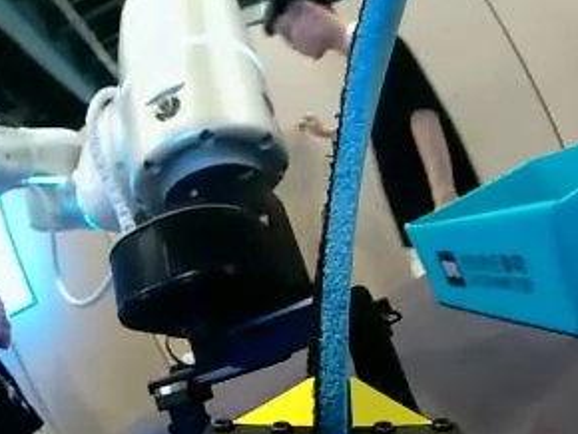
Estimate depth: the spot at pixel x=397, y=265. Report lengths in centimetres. Its depth is about 177.5 cm.
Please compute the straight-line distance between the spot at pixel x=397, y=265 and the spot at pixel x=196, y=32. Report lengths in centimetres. 165.5 cm
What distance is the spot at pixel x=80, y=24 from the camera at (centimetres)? Maybe 501.3 cm.
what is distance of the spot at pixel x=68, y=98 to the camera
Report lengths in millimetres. Approximately 5710 mm.
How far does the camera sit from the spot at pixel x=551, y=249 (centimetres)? The spot at pixel x=551, y=249 sits about 33.2 cm away.
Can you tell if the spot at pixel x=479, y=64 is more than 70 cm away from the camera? yes
